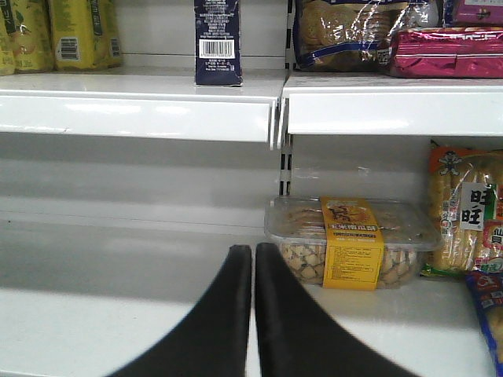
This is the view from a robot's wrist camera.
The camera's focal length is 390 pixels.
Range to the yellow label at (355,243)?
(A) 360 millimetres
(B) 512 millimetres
B
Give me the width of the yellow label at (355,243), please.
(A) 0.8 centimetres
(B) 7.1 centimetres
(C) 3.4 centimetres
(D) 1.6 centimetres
B
